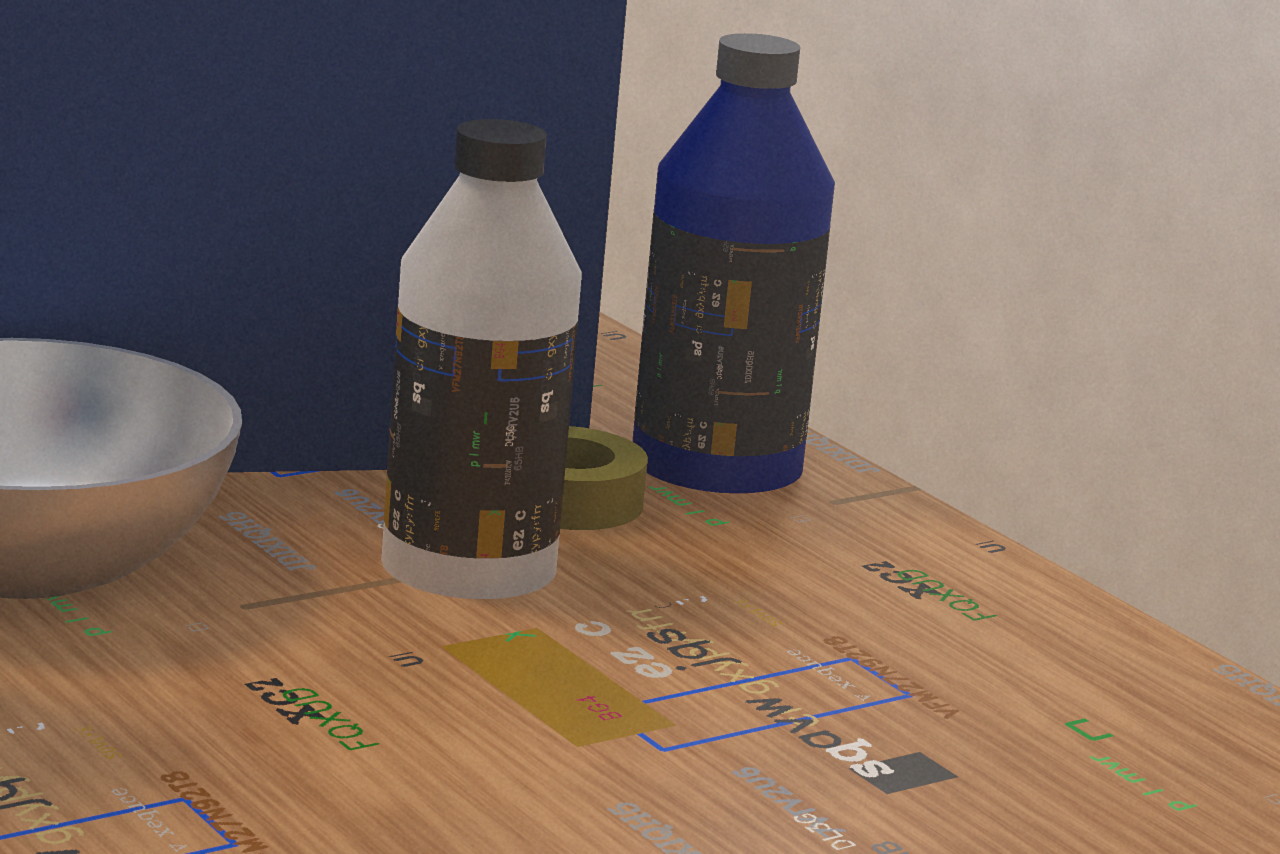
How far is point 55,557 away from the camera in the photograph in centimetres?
107.3

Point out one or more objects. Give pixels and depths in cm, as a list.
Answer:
- bottle (735, 282): 122.7 cm

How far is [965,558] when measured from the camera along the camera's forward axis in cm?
121.6

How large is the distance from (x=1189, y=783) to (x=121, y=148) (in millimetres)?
430

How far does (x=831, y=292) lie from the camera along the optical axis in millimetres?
1699

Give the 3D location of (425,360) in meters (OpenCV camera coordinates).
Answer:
(-0.072, -0.022, 1.119)

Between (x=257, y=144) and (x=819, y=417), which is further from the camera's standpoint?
(x=819, y=417)

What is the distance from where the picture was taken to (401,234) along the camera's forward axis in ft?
3.99

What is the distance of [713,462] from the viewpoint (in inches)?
49.29

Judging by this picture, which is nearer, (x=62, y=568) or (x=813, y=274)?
(x=62, y=568)

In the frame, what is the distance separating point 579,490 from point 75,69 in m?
0.23

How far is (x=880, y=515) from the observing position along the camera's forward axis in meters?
1.25

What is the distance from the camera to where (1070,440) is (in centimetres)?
156.2

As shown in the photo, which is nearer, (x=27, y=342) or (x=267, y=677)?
(x=267, y=677)

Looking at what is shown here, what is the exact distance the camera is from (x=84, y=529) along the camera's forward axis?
1.07 metres

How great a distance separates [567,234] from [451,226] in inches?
4.97

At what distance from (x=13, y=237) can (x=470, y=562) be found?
0.663 feet

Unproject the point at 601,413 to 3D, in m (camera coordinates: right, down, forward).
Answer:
(-0.015, -0.005, 1.326)
